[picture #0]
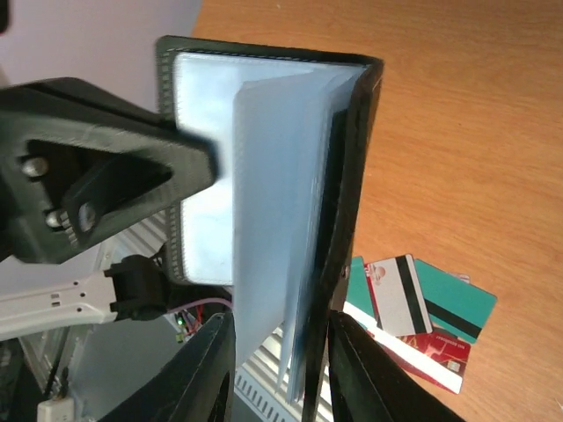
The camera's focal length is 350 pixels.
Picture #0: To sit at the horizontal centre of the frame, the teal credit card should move left.
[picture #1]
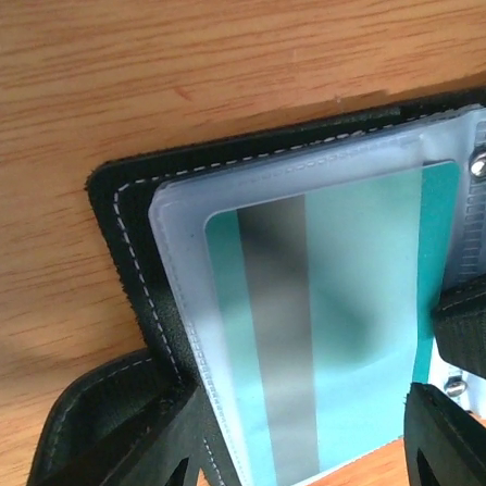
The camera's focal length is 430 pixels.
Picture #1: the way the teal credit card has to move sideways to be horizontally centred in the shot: left.
